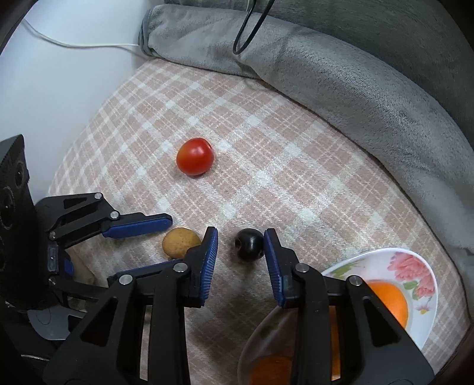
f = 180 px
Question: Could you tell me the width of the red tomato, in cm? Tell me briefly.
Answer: It's about 3.4 cm across.

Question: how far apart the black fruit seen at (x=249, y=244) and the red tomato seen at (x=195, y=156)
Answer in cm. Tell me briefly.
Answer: approx 7.9 cm

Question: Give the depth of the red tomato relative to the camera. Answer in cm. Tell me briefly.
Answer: Depth: 14.1 cm.

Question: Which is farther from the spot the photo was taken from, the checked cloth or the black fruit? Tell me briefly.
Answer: The checked cloth is further.

